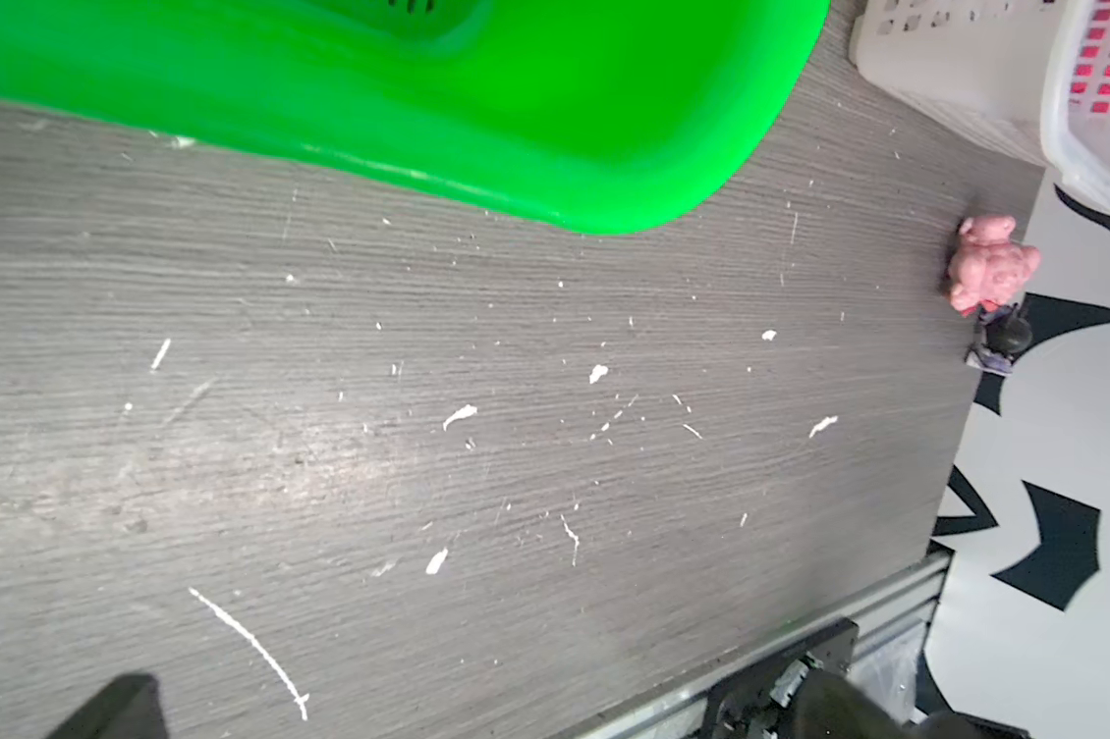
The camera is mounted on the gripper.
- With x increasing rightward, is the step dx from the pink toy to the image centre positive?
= no
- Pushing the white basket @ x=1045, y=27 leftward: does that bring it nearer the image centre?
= yes
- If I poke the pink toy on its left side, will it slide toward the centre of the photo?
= no
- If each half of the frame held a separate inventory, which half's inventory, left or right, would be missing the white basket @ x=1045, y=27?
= left
